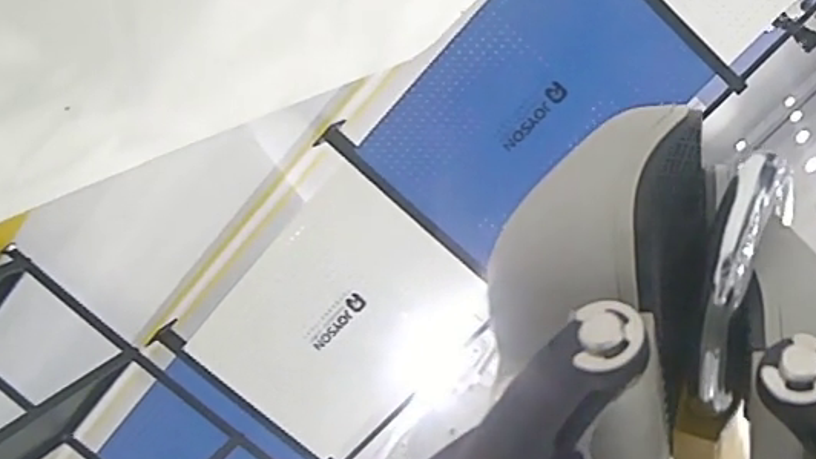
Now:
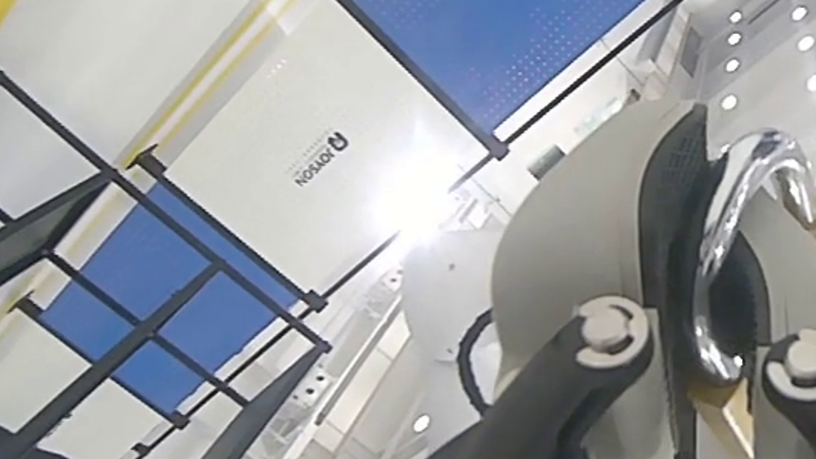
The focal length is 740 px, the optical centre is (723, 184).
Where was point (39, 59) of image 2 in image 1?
[64, 243]
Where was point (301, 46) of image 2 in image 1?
[319, 212]
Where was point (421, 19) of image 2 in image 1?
[435, 176]
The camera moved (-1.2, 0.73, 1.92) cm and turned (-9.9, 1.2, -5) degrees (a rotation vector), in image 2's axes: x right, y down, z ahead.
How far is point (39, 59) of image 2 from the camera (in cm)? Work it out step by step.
Same point in image 1: (64, 243)
Lens distortion: too large to triangulate
Depth ≈ 223.0 cm
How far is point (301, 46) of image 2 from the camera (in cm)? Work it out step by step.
Same point in image 1: (319, 212)
Lens distortion: too large to triangulate
Depth ≈ 377.4 cm
